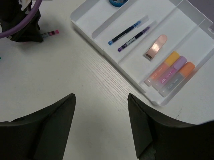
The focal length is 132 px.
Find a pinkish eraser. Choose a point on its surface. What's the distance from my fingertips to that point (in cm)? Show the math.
Where the fingertips would meet: at (101, 96), depth ≈ 14.9 cm
Pinkish eraser: at (156, 47), depth ≈ 33.9 cm
Forward = object depth − fingertip depth = 33.9 − 14.9 = 19.0 cm
Right of the fingertips ≈ 13.4 cm
Down from the fingertips ≈ -10.6 cm
Distance = √(forward² + right² + down²) = √(19.0² + 13.4² + (-10.6)²) = 25.6 cm
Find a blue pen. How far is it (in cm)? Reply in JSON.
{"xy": [124, 32], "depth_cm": 37.2}
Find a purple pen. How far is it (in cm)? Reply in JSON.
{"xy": [133, 39], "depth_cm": 36.7}
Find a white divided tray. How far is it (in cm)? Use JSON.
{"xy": [95, 20], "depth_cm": 38.4}
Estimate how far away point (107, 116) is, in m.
0.350
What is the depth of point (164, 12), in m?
0.386
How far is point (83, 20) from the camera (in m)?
0.385
